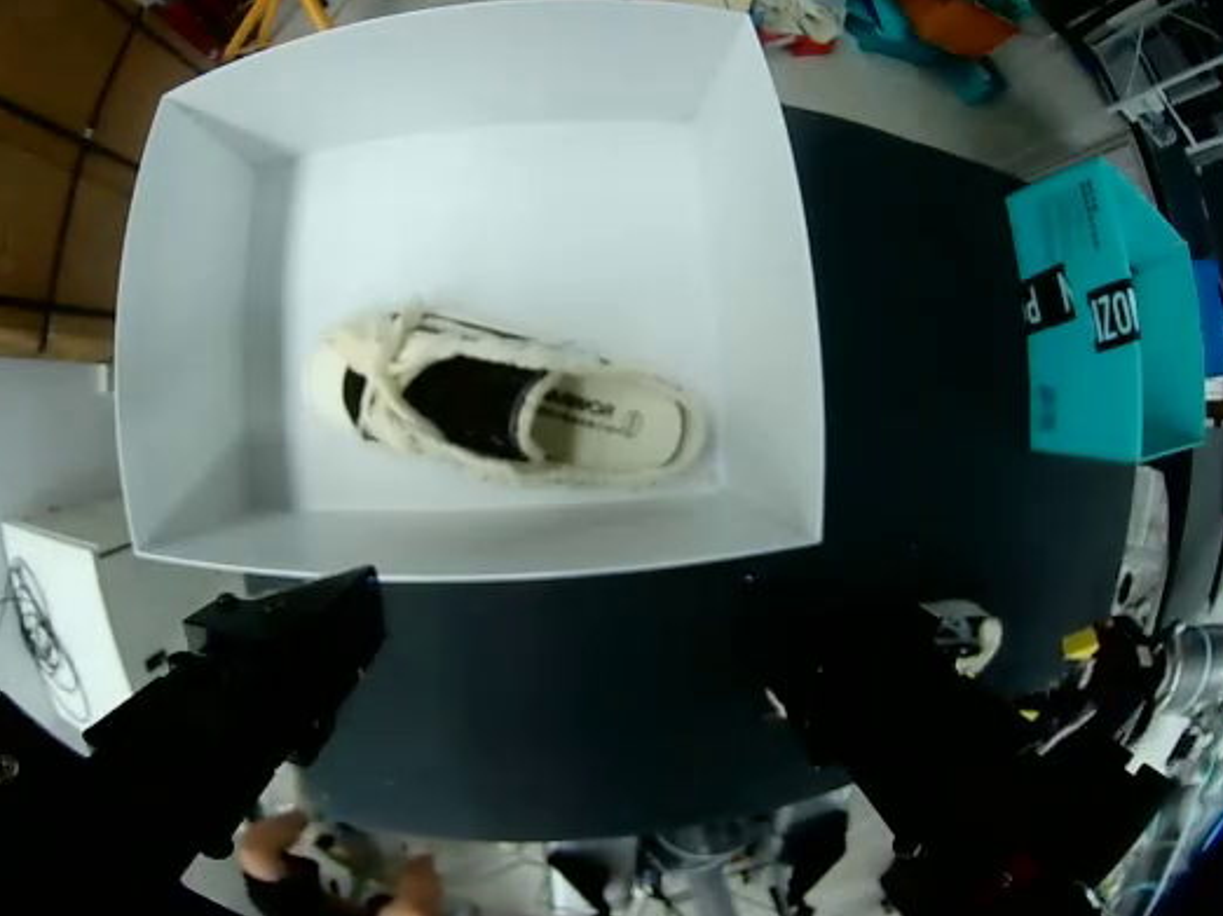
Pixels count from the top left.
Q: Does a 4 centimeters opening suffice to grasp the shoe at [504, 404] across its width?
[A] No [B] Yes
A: [A] No
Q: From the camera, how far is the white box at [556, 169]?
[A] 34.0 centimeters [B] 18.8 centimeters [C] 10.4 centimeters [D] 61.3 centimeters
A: [A] 34.0 centimeters
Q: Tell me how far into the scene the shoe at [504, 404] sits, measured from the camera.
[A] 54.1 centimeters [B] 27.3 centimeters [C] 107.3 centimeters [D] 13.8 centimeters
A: [B] 27.3 centimeters
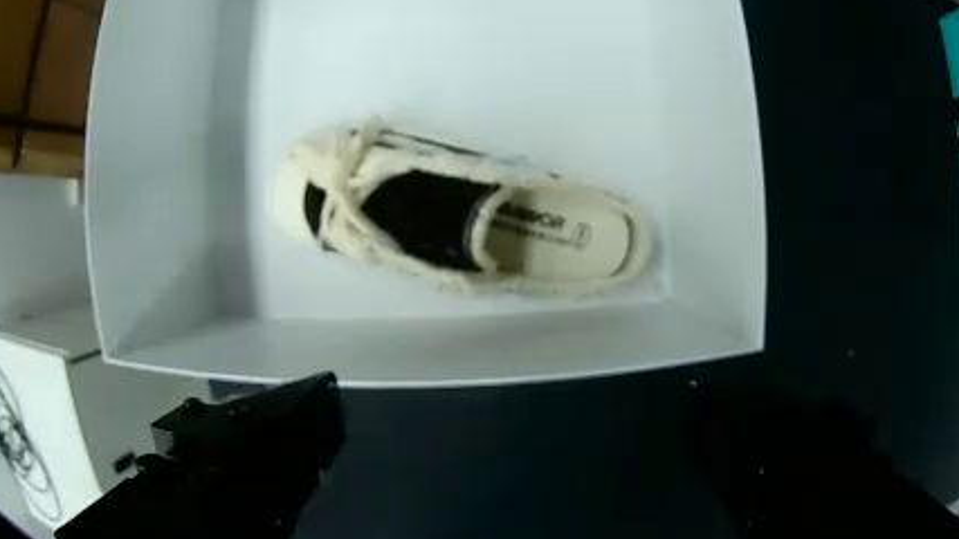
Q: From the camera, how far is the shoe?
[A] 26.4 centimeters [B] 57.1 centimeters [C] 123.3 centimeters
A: [A] 26.4 centimeters
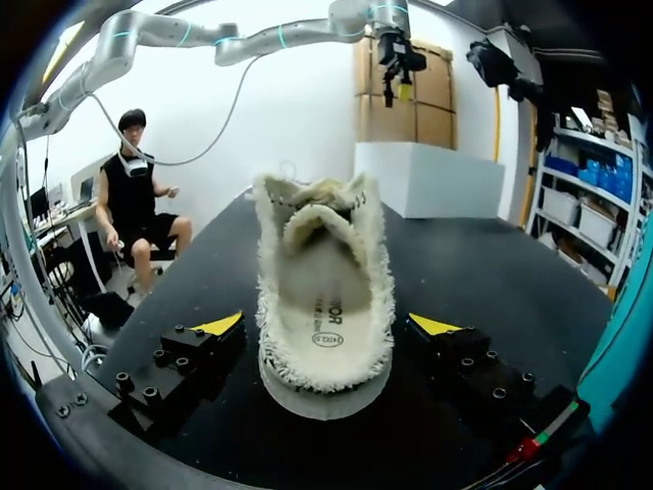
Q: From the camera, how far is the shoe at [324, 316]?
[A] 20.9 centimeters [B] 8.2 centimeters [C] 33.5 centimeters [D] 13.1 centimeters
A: [D] 13.1 centimeters
